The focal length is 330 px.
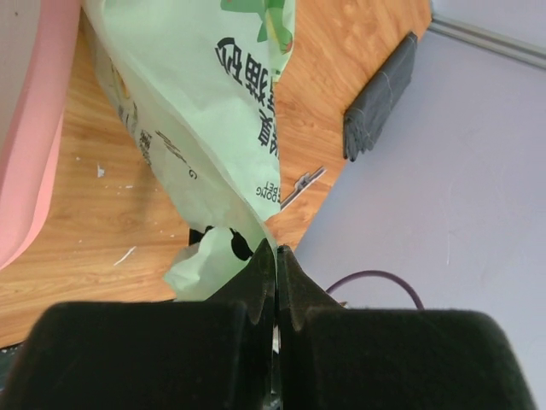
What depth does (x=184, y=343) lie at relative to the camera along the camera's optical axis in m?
0.032

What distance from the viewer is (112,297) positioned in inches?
17.95

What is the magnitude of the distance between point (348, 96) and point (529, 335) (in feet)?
2.089

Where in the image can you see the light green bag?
[196, 102]

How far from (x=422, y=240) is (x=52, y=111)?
813 mm

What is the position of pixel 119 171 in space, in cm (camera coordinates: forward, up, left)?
(35.2, 3.9, 16.9)

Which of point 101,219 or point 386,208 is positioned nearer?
point 101,219

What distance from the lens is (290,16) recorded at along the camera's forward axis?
26.3 centimetres

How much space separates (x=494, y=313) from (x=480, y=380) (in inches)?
34.55

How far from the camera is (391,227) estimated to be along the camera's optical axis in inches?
33.53

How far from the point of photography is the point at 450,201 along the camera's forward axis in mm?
789

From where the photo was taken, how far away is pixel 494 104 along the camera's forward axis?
748 millimetres

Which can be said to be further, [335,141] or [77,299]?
[335,141]

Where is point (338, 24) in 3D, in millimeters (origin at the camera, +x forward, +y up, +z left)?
(500, 278, -91)

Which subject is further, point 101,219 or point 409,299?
point 409,299

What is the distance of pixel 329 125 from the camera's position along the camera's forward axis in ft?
2.193

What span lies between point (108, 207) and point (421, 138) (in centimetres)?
72.9

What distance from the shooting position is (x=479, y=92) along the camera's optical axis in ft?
2.502
